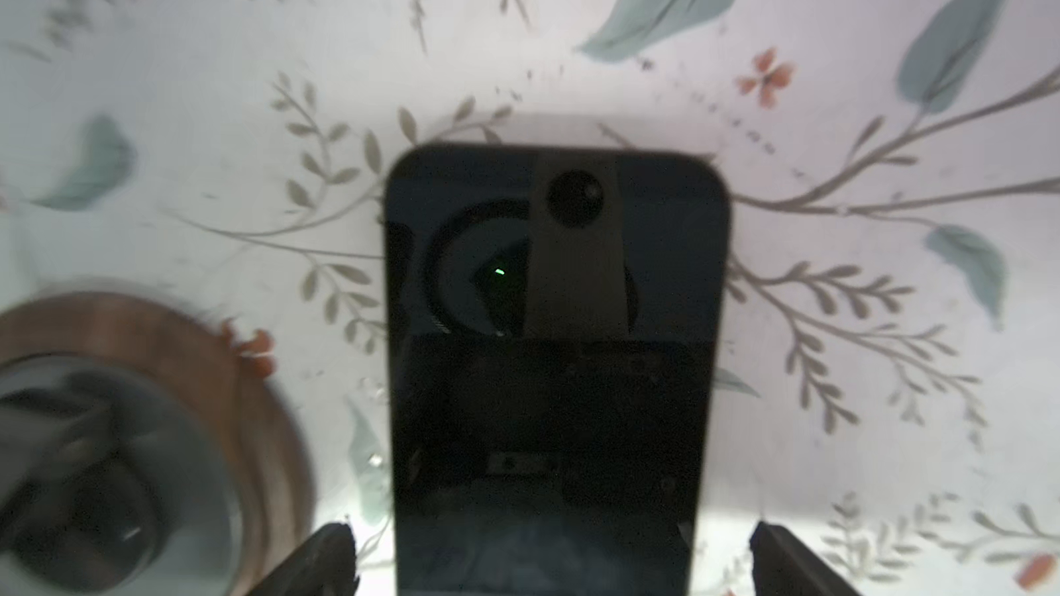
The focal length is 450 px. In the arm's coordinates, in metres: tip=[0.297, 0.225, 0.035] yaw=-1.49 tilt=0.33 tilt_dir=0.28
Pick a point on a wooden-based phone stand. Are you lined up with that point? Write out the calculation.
Wooden-based phone stand: at (110, 461)
Spot straight below the gripper: (553, 519)
Offset right in the image ~ -0.098 m
Offset up in the image ~ 0.015 m
Image right, in the arm's axes = (cos(yaw), sin(yaw)) = (cos(-1.49), sin(-1.49)) = (0.081, -0.997)
Image up, in the arm's axes = (-sin(yaw), cos(yaw)) = (0.997, 0.081)
Move = offset right * image right + offset up * image up = -0.098 * (0.081, -0.997) + 0.015 * (0.997, 0.081) = (0.007, 0.099) m
Target = tip + move = (0.297, 0.225) + (0.007, 0.099) = (0.304, 0.324) m
Length of the move = sqrt(0.007**2 + 0.099**2) = 0.099 m
Lined up (within 0.02 m)? 0.099 >= 0.02, so no
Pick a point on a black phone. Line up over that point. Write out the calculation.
Black phone: at (557, 393)
Spot straight below the gripper: (553, 519)
Offset right in the image ~ 0.001 m
Offset up in the image ~ 0.029 m
Image right, in the arm's axes = (cos(yaw), sin(yaw)) = (cos(-1.49), sin(-1.49)) = (0.081, -0.997)
Image up, in the arm's axes = (-sin(yaw), cos(yaw)) = (0.997, 0.081)
Move = offset right * image right + offset up * image up = 0.001 * (0.081, -0.997) + 0.029 * (0.997, 0.081) = (0.029, 0.001) m
Target = tip + move = (0.297, 0.225) + (0.029, 0.001) = (0.326, 0.226) m
Length of the move = sqrt(0.029**2 + 0.001**2) = 0.029 m
Lined up before moving (within 0.02 m)? 0.029 >= 0.02, so no
